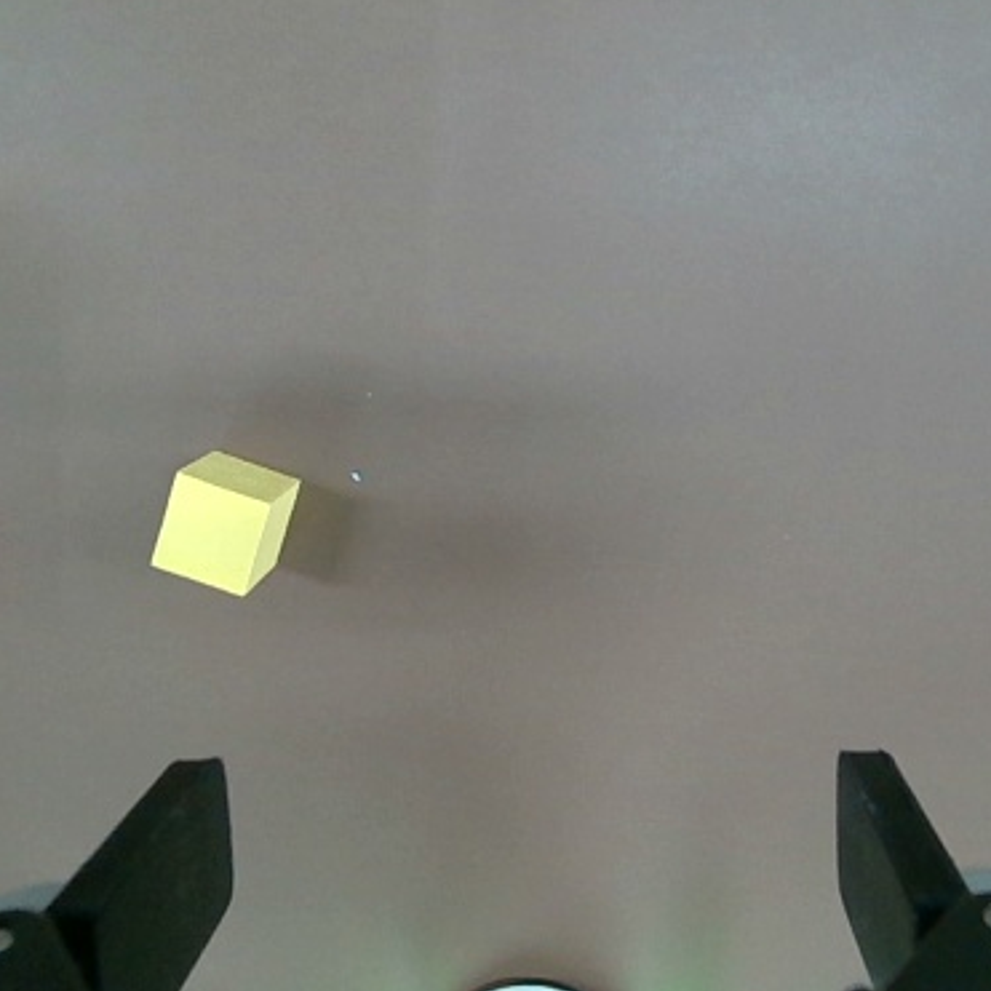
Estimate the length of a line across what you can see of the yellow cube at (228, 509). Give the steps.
True size: about 8.1 cm
Edge pixels: (205, 584), (245, 459)
Size in the image = sqrt((245 - 205)^2 + (584 - 459)^2) = 131 px
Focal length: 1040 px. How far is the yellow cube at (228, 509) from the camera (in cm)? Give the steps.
Depth = focal length * true size / size in the image = 1040 * 8.1 / 131 = 64.3 cm
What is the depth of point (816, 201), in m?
0.631
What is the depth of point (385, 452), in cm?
66.6
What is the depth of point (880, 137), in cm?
62.4
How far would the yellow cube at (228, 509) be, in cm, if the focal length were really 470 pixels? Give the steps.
Depth = focal length * true size / size in the image = 470 * 8.1 / 131 = 29.1 cm
